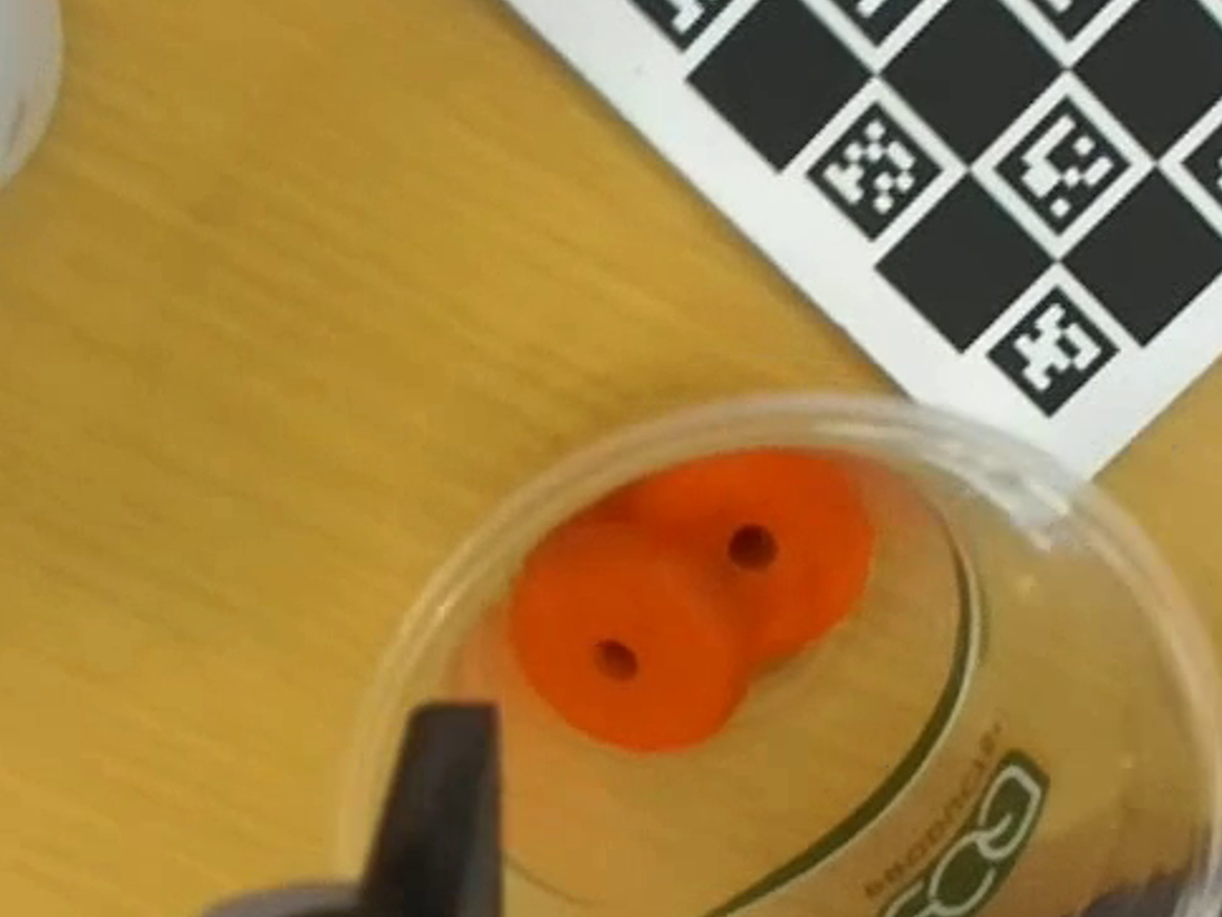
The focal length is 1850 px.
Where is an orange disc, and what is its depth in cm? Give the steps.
Location: (629, 627)
Edges: (515, 581), (743, 695)
Size in pixels = sqrt((743 - 515)^2 + (695 - 581)^2) = 255 px
True size: about 3.8 cm
Distance from the camera = focal length * true size / size in pixels = 1850 * 3.8 / 255 = 27.6 cm
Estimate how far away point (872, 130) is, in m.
0.275
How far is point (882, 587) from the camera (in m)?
0.303
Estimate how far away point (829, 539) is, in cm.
28.2
